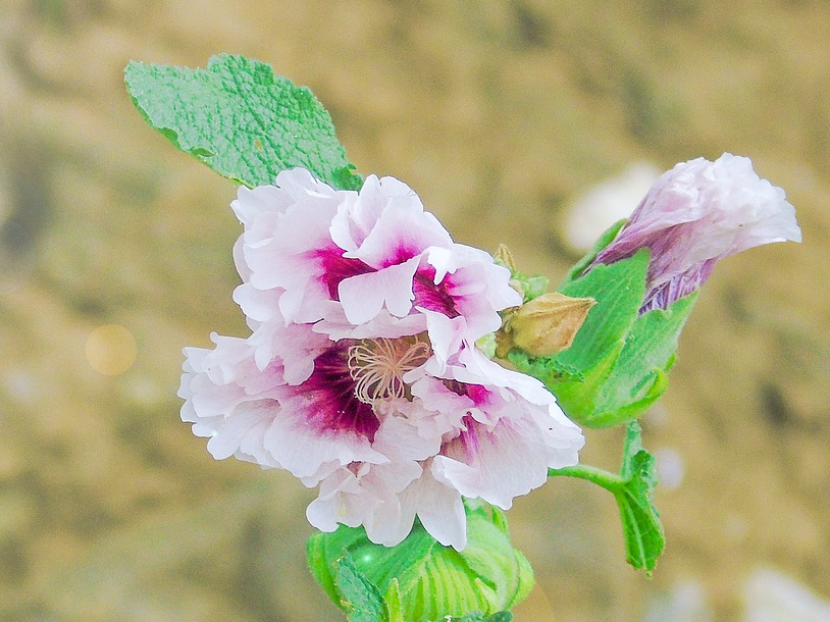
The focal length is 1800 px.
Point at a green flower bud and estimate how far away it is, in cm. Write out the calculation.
Pixel: (432, 568)
Edges: (309, 563), (531, 570)
Apparent span = √((531 − 309)² + (570 − 563)²) = 222 px
Actual span ≈ 3.9 cm
Depth = focal length × actual span / apparent span = 1800 × 3.9 / 222 = 31.6 cm
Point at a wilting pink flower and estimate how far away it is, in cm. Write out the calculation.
Pixel: (372, 366)
Edges: (235, 201), (505, 507)
Apparent span = √((505 − 235)² + (507 − 201)²) = 408 px
Actual span ≈ 6.8 cm
Depth = focal length × actual span / apparent span = 1800 × 6.8 / 408 = 30.0 cm
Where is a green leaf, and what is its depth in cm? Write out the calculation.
Pixel: (240, 119)
Edges: (125, 74), (360, 179)
Apparent span = √((360 − 125)² + (179 − 74)²) = 257 px
Actual span ≈ 4.6 cm
Depth = focal length × actual span / apparent span = 1800 × 4.6 / 257 = 32.2 cm
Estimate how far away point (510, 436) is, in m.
0.301
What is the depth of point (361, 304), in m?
0.289
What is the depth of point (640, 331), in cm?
32.0
